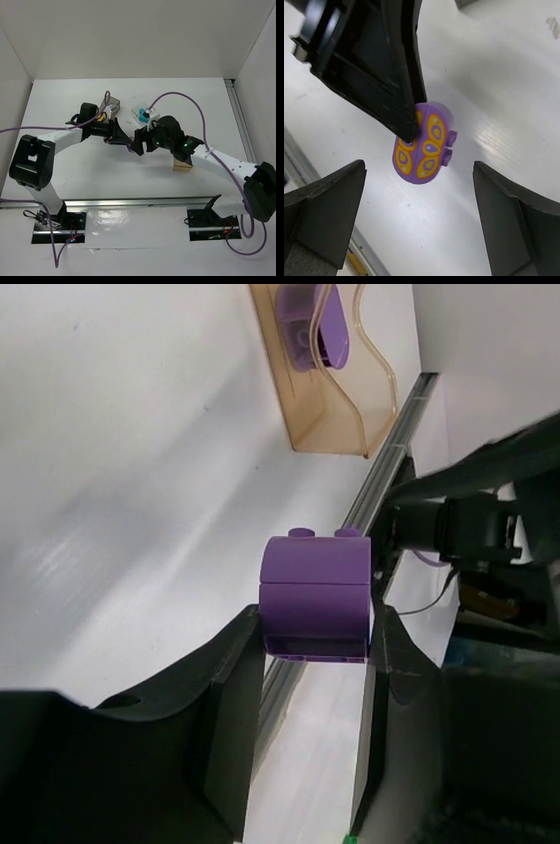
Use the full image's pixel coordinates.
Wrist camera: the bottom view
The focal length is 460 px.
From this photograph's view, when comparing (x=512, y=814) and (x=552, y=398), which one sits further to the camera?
(x=552, y=398)

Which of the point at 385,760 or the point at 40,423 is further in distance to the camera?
the point at 40,423

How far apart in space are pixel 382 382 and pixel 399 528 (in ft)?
0.718

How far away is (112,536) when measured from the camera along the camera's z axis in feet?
0.762

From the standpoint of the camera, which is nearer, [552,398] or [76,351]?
[76,351]

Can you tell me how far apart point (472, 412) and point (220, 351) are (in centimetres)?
56.6

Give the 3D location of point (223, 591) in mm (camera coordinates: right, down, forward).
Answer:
(-38, 19, 312)

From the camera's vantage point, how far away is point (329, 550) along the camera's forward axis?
0.443ft

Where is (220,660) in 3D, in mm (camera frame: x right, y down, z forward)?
(-13, 20, 98)

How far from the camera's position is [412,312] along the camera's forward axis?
570mm

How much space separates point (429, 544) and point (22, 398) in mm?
443

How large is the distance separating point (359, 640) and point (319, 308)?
244mm

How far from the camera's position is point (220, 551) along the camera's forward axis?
30.5 centimetres

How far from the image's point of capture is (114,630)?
0.239 meters

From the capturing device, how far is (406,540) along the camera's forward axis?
1.807 ft

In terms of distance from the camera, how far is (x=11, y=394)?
185 millimetres

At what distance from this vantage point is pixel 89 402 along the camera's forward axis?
213 millimetres
